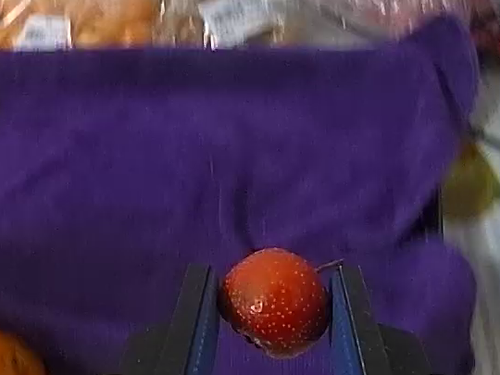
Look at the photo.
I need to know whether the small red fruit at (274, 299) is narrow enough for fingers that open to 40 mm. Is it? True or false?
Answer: true
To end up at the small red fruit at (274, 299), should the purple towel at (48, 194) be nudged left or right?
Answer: right
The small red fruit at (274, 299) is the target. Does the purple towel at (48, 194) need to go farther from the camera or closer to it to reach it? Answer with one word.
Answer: closer
